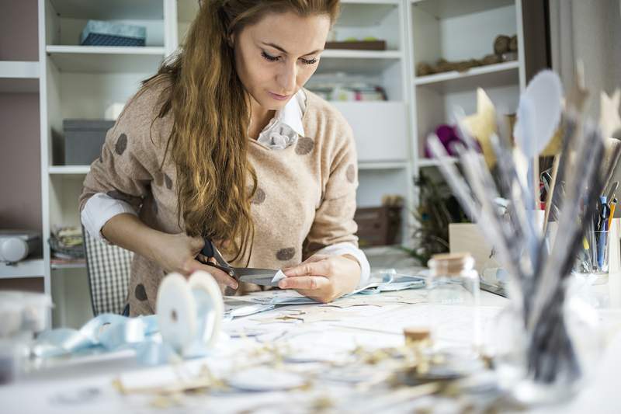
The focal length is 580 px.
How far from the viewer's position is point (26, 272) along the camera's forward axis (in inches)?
85.2

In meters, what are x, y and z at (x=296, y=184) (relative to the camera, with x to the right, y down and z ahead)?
(-0.03, -0.05, 1.24)

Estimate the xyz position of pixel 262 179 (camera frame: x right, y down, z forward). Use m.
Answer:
(-0.10, -0.06, 1.22)

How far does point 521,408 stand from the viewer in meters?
0.47

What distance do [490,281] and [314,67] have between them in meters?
0.56

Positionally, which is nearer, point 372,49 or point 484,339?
point 484,339

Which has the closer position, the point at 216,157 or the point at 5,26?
the point at 216,157

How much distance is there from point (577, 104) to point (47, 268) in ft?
6.84

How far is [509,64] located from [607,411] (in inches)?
78.9

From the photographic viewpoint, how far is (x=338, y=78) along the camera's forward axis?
2625 mm

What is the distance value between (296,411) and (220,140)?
0.73m

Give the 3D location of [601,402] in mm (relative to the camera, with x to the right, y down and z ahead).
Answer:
(247, 166, 492)

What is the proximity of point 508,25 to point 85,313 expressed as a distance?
7.45 ft

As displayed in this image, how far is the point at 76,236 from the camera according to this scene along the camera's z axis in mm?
2172

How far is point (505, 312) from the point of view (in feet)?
1.80

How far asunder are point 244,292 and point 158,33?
1.73m

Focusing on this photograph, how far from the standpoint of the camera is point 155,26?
2.59 metres

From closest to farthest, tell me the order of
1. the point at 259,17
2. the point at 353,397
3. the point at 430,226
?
the point at 353,397, the point at 259,17, the point at 430,226

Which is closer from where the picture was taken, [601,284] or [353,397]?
[353,397]

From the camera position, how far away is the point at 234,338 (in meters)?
0.76

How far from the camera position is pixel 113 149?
1.21m

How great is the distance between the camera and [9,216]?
8.11 ft

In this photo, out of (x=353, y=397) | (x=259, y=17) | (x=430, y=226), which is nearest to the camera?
(x=353, y=397)
